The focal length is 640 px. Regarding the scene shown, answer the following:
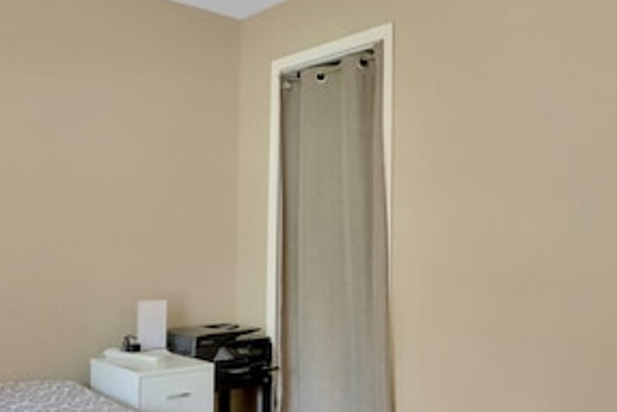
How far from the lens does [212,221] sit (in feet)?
12.1

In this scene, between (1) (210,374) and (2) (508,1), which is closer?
(2) (508,1)

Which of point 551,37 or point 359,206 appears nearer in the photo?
point 551,37

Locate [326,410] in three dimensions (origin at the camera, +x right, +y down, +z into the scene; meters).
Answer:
(0.09, 0.99, 3.08)

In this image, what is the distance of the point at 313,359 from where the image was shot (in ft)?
10.5

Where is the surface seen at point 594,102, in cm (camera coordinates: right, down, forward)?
(99, -36, 220)

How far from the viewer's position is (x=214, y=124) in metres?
3.72

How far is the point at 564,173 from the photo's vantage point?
7.44ft

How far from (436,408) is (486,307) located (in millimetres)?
503

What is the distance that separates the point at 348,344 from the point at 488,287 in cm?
80

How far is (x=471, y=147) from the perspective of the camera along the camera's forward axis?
8.45ft

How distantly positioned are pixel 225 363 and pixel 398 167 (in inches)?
51.2

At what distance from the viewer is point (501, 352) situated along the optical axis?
2.43 m

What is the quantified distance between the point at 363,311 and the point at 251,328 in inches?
33.1

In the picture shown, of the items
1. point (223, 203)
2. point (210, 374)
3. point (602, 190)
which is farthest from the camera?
point (223, 203)

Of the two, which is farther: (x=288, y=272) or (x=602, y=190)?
(x=288, y=272)

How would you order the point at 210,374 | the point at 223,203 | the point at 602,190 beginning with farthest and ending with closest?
the point at 223,203 → the point at 210,374 → the point at 602,190

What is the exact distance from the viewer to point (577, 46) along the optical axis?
88.8 inches

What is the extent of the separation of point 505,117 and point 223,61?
6.22ft

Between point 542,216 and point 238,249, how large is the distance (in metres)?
1.94

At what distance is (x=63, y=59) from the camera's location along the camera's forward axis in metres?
3.16

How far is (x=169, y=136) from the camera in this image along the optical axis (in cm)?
353

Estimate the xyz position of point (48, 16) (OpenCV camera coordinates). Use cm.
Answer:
(-125, -92, 312)
